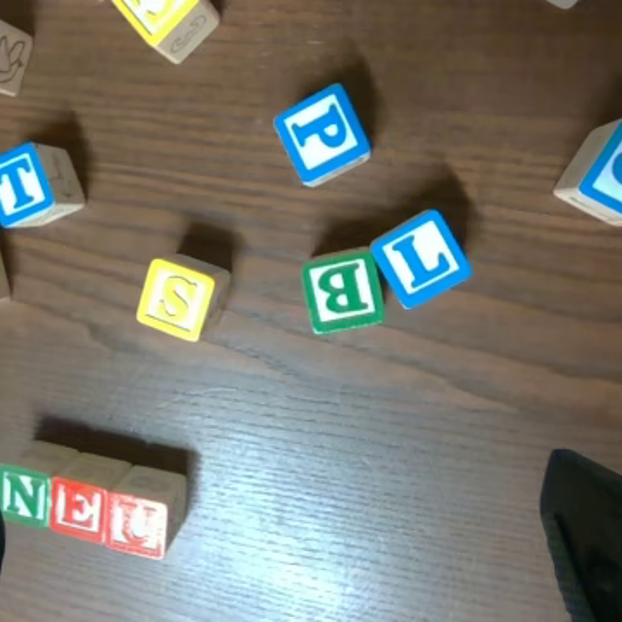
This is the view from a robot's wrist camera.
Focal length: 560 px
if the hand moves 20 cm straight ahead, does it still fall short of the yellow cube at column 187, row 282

no

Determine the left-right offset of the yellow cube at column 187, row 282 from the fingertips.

3.0 cm to the left.

